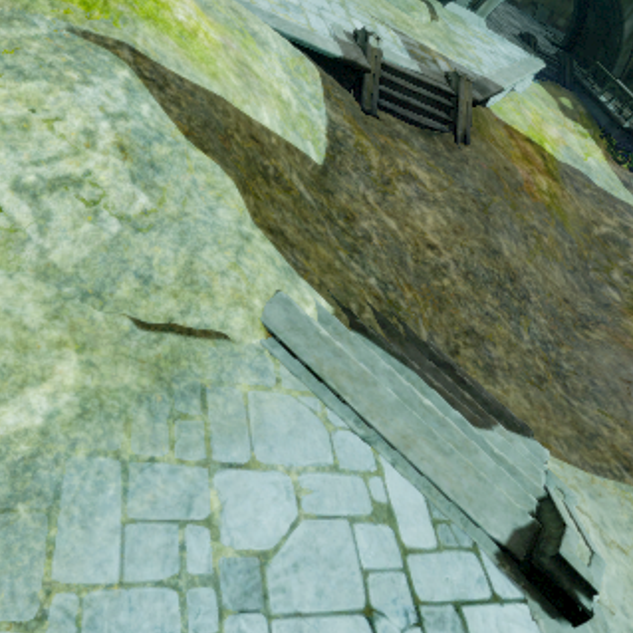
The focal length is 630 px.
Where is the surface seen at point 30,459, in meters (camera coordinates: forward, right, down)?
(4.85, -2.08, 1.00)

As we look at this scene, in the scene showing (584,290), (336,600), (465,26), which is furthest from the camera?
(465,26)

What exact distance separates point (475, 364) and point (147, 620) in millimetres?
6884

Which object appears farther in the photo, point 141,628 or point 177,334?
point 177,334

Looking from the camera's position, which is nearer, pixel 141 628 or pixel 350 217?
pixel 141 628

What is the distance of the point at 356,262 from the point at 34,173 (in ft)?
16.7

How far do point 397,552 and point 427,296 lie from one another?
5609mm

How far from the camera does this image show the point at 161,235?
6633 millimetres

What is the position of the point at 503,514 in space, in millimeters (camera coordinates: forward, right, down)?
(6820, 1912, 1969)

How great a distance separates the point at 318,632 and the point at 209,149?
5.45 meters

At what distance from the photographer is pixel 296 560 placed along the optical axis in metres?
5.42

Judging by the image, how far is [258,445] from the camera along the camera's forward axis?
19.5ft

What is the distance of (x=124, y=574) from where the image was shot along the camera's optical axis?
15.4 ft

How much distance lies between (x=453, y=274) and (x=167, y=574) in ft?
27.1

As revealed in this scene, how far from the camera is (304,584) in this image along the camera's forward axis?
5332 mm

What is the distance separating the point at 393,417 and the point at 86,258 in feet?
11.6

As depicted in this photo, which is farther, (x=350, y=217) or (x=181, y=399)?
(x=350, y=217)

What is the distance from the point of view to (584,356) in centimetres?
1293

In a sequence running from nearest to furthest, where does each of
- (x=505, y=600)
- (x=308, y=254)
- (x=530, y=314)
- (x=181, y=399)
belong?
1. (x=181, y=399)
2. (x=505, y=600)
3. (x=308, y=254)
4. (x=530, y=314)

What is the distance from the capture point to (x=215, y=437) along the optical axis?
575cm

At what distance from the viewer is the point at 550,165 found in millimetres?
19283

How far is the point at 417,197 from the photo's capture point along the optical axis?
13.1 meters

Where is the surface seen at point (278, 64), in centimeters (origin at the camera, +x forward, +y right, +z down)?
(1206, -75, -505)
